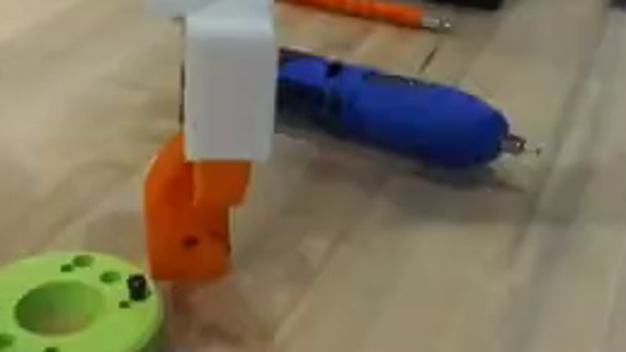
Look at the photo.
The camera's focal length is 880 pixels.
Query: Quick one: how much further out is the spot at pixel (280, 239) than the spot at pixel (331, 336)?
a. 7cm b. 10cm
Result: a.
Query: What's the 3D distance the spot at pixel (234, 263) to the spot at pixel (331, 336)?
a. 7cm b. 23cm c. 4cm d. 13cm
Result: a.
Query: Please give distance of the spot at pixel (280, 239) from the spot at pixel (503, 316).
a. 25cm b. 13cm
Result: b.
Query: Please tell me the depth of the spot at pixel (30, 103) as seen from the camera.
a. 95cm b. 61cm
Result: b.
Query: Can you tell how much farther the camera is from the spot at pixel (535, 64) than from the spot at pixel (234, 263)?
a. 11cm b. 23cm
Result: b.
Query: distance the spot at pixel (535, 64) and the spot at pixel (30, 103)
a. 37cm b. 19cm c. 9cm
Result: a.
